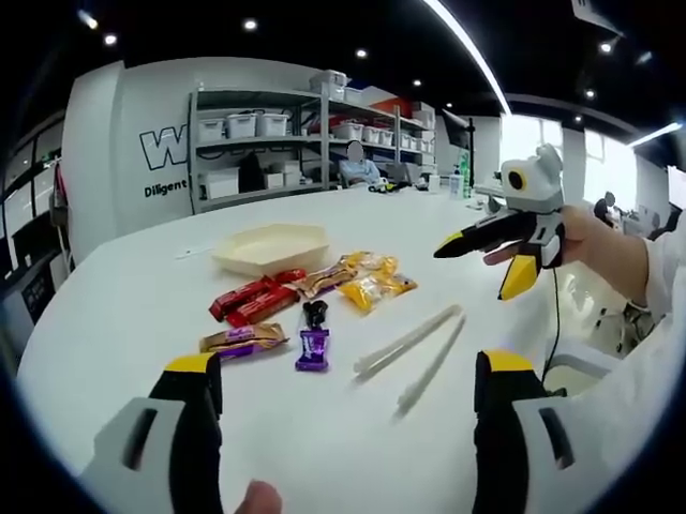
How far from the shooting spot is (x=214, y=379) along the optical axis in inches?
3.10

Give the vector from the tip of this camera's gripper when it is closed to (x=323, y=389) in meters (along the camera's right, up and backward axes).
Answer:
(-0.016, -0.049, -0.024)

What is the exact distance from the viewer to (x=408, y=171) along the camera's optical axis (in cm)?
285.2

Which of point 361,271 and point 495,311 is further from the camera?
point 361,271

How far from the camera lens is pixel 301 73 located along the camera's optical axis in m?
2.384

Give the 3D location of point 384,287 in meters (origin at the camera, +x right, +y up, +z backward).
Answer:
(0.045, -0.038, -0.277)

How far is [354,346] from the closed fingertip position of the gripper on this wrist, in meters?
0.076

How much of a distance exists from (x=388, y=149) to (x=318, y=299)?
355.3 centimetres

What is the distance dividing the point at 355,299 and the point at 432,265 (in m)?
0.169

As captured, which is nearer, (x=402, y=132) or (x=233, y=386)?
(x=233, y=386)

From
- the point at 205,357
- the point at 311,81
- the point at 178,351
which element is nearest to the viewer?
the point at 205,357

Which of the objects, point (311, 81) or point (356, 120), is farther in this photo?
point (356, 120)

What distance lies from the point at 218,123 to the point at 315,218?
6.090ft

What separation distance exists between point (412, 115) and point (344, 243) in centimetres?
472.5

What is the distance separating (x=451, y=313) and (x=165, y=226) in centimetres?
96.9

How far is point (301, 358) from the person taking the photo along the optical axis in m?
0.170

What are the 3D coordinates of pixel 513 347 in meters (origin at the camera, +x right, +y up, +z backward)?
(0.167, -0.091, -0.168)

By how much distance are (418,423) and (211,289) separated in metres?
0.296

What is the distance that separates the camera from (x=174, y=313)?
217mm

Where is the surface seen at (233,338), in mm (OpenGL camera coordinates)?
(-99, -71, -169)

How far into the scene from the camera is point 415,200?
1.009 meters

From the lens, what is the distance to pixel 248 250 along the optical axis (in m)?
0.403

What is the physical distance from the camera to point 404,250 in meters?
0.412

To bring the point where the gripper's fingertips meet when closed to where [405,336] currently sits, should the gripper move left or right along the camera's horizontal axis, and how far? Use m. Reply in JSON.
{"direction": "right", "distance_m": 0.054}

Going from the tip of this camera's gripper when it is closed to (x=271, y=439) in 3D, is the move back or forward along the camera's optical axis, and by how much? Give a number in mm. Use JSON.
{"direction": "back", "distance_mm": 20}

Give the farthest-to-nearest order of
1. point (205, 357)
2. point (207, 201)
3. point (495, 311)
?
point (207, 201) > point (495, 311) > point (205, 357)

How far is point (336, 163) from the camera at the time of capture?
2.860 meters
